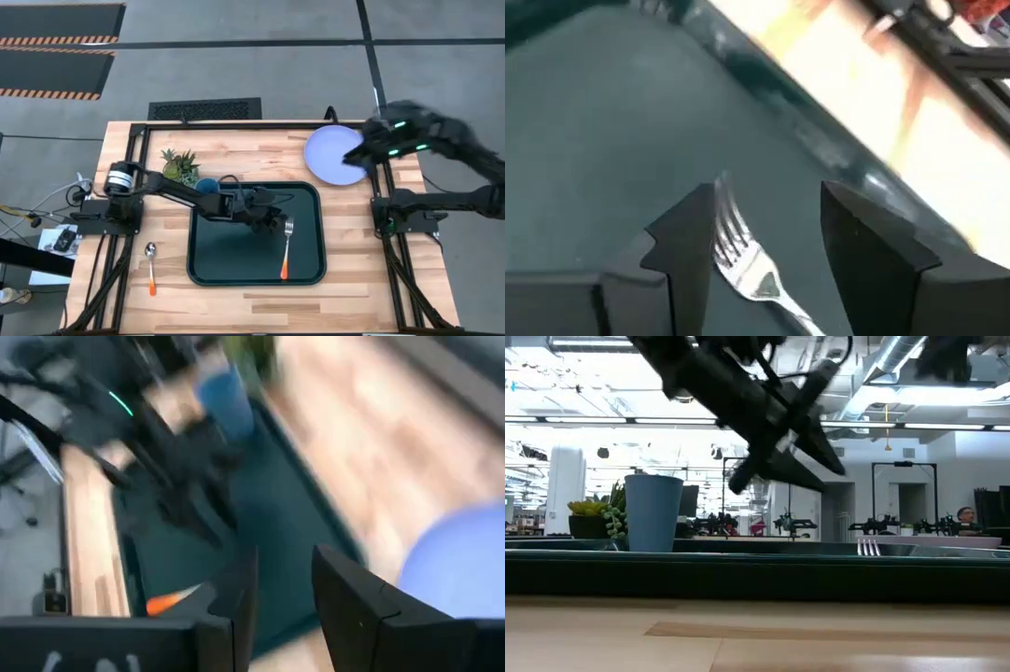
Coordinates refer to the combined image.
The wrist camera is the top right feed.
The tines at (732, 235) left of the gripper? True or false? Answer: True
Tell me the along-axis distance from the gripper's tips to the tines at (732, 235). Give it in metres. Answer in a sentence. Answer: Measured along the approach axis, the fingertips are short of the tines at (732, 235) by 0.065 metres.
